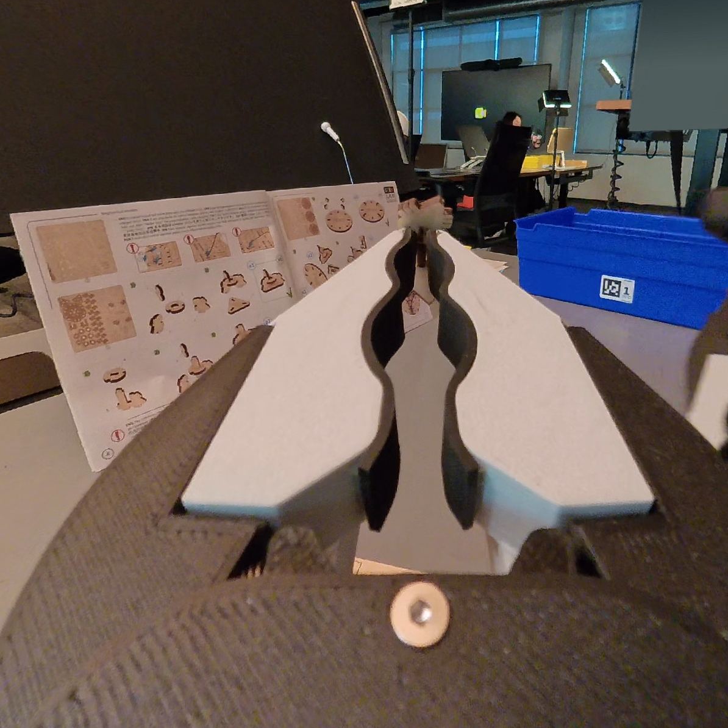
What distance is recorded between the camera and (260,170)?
0.451 m

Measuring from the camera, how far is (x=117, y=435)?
14.06 inches

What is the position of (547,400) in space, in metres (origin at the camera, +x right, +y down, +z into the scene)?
(0.030, 0.005, 0.078)

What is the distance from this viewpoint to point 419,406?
0.402 m

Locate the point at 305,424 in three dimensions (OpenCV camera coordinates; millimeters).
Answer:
(-8, 8, 80)

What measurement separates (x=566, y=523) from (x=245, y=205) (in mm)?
402

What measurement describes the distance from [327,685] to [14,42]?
0.447 meters

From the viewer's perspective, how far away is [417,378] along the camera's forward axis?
444mm

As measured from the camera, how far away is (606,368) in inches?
3.23

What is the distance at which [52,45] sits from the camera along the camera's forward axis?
1.153 ft

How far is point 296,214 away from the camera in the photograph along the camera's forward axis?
1.471 feet

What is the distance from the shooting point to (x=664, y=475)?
6.7 centimetres

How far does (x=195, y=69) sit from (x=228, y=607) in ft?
1.570

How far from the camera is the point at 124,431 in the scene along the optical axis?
36.0cm

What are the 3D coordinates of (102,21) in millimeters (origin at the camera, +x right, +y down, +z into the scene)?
(-202, -269, 372)
